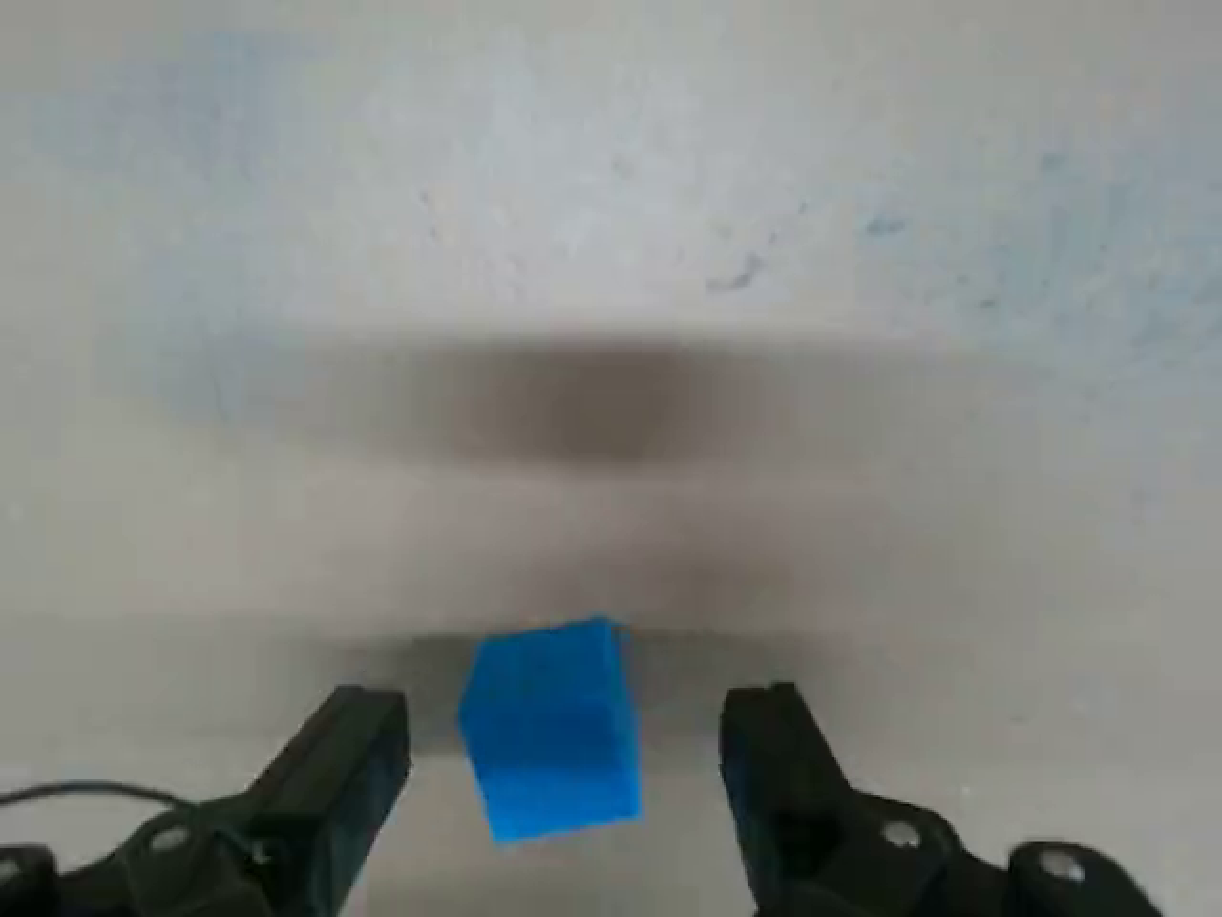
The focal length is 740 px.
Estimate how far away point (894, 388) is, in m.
0.179
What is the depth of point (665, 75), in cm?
16.2
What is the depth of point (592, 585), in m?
0.190
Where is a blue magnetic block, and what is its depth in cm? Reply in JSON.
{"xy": [545, 717], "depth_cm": 16.0}
